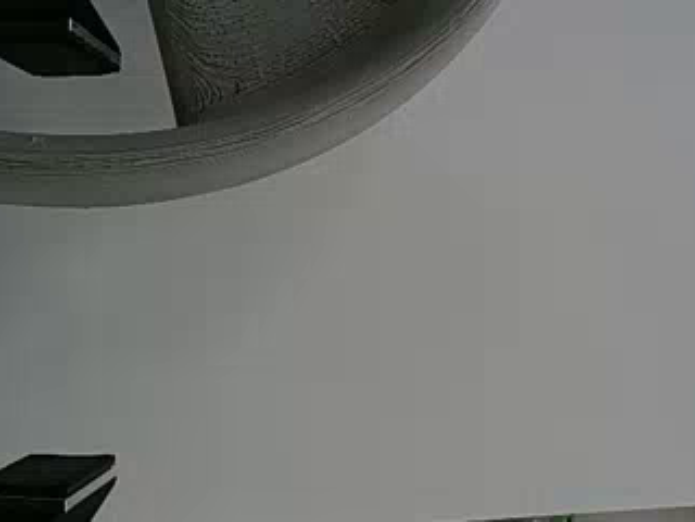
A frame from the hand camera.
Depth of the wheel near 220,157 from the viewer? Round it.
It's roughly 10 cm from the lens.
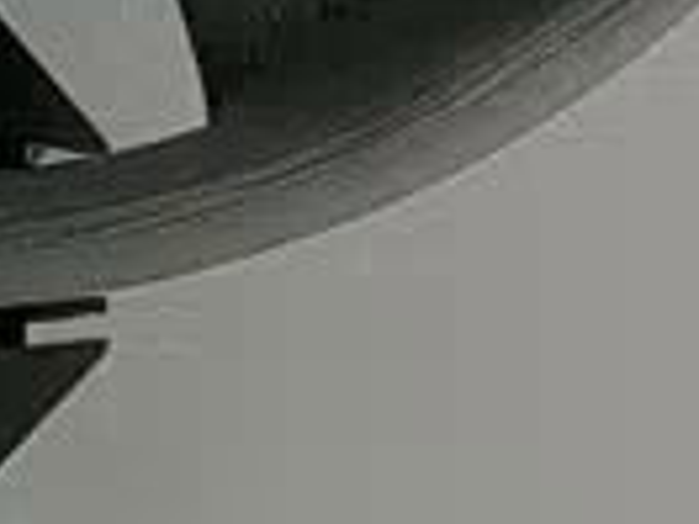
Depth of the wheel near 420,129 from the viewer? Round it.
It's roughly 12 cm from the lens.
